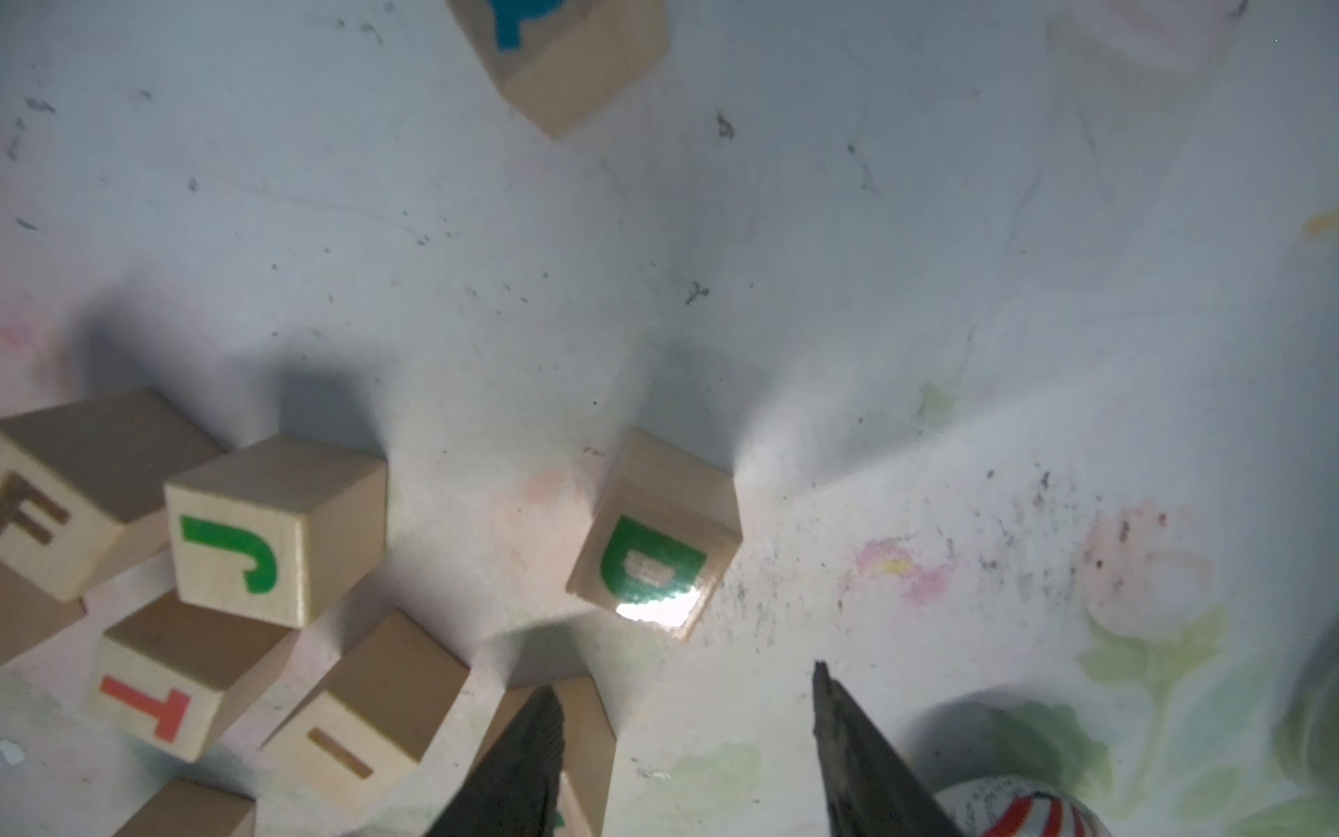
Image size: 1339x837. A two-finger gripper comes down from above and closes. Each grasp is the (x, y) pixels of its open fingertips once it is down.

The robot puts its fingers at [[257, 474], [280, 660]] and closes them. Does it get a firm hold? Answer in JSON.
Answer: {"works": false, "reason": "finger_hits_object"}

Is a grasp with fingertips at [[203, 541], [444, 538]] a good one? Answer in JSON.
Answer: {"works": true}

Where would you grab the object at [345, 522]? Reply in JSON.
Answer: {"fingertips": [[345, 407], [348, 609]]}

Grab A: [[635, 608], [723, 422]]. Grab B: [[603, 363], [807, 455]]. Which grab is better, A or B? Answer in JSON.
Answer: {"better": "A", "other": "slips"}

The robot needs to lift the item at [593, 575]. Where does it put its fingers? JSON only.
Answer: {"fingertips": [[563, 467], [751, 555]]}

